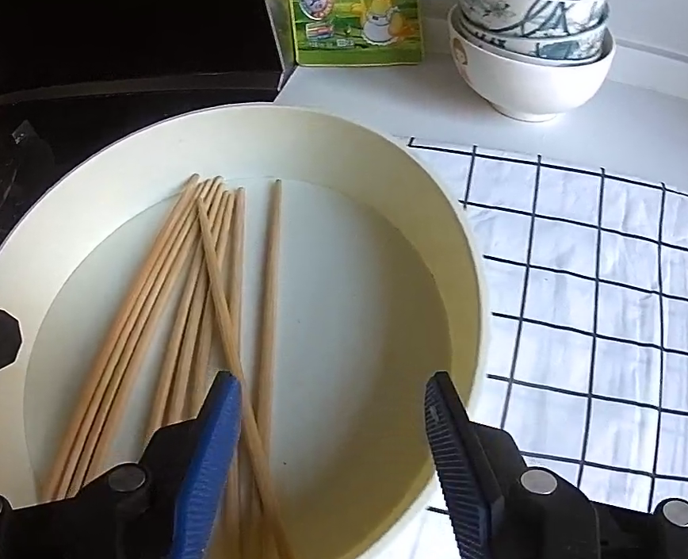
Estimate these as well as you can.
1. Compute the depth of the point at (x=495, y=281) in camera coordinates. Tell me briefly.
The depth of the point at (x=495, y=281) is 289 millimeters.
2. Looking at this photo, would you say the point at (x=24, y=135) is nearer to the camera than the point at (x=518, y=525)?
Nope.
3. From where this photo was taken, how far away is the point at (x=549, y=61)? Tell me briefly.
In camera coordinates, the point at (x=549, y=61) has a depth of 291 millimeters.
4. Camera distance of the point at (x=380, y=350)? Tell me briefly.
In this image, the depth of the point at (x=380, y=350) is roughly 249 millimeters.
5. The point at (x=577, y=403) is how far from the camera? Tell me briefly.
The estimated depth of the point at (x=577, y=403) from the camera is 239 millimeters.
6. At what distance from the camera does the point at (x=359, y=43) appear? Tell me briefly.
Measured from the camera, the point at (x=359, y=43) is 423 millimeters away.
